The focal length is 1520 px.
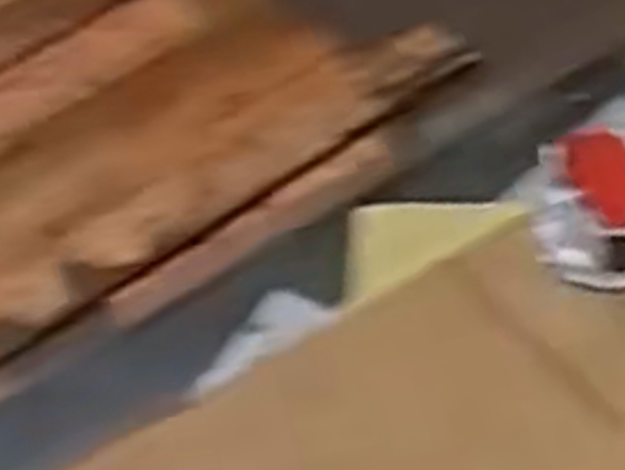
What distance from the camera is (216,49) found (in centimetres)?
192.4

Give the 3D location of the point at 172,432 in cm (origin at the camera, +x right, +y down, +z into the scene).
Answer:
(-5.7, 8.3, 66.7)

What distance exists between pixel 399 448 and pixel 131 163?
1.197 meters

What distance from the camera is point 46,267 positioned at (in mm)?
1578

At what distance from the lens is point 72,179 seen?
1.858m

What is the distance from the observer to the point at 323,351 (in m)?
0.696

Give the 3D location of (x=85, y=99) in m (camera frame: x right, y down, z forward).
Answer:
(-0.266, -0.163, 1.903)

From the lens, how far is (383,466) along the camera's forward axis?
643 mm

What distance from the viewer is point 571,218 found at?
2.211ft

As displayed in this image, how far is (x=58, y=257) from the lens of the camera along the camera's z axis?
61.52 inches

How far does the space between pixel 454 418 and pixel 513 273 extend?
7.6 centimetres

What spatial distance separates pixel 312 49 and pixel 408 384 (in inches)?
48.98

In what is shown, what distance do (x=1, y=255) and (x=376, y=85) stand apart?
44.3 centimetres

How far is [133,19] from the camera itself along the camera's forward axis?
196.9 cm

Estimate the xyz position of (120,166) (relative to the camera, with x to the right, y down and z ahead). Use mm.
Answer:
(-216, -79, 1821)

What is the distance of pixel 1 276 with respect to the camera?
1.623 m
